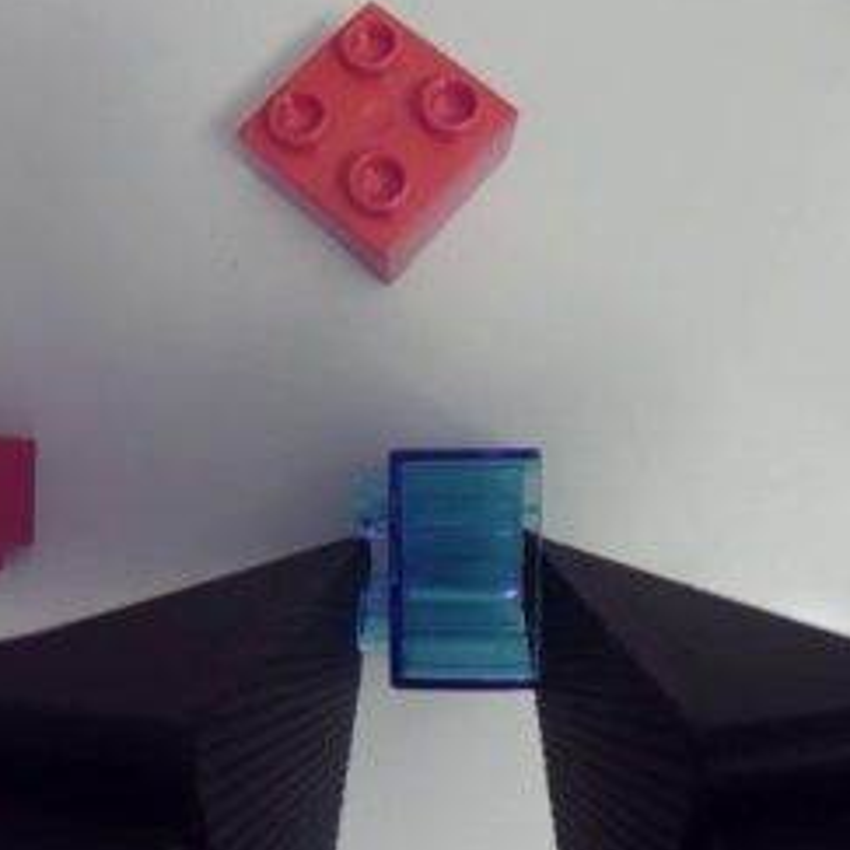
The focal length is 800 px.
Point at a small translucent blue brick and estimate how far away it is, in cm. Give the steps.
Position in the image: (463, 519)
Endpoints: (454, 452), (454, 687)
Apparent span = 687 - 452 = 235 px
True span ≈ 3.2 cm
Distance = focal length · true span / apparent span = 800 · 3.2 / 235 = 10.9 cm
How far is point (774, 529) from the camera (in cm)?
13.1
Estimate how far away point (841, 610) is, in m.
0.129
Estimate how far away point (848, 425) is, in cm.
13.4
